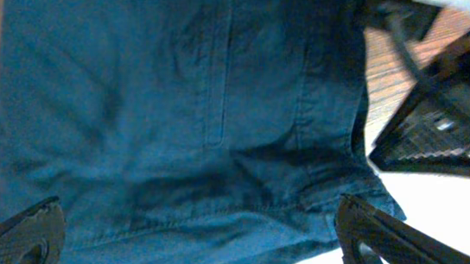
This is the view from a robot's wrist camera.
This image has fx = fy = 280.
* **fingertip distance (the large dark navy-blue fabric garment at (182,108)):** 122 mm
